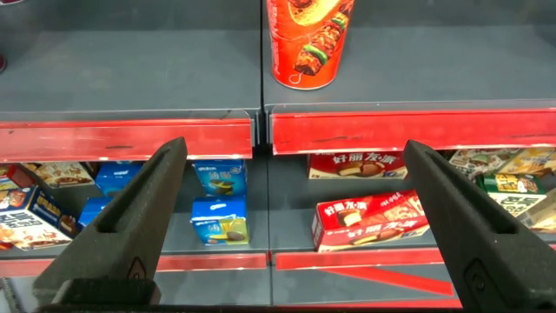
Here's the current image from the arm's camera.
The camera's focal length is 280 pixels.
Operator: Is a red can in the frame? Answer yes or no.
Robot: Yes.
